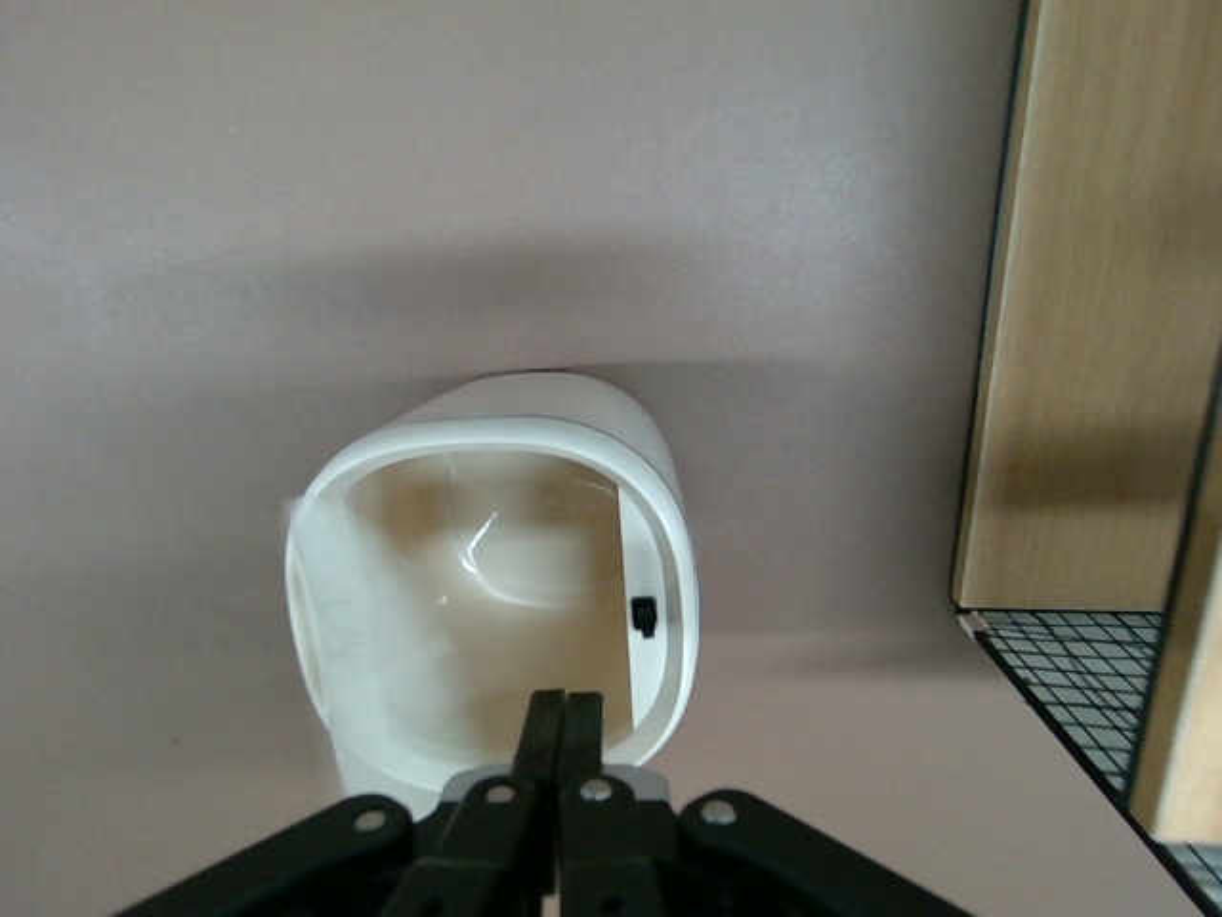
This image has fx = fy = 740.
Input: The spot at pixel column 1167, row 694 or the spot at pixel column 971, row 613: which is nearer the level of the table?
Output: The spot at pixel column 971, row 613.
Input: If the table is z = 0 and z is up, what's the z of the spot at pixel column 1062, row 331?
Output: 16 millimetres.
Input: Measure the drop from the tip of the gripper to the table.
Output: 208 millimetres.
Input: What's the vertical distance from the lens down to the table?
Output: 341 millimetres.
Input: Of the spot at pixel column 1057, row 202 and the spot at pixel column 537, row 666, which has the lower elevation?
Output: The spot at pixel column 1057, row 202.
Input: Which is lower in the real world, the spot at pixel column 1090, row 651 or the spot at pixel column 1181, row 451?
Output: The spot at pixel column 1181, row 451.
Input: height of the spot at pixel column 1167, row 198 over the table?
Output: 17 millimetres.
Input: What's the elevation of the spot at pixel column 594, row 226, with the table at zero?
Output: 0 millimetres.
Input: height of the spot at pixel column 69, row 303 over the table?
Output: 0 millimetres.
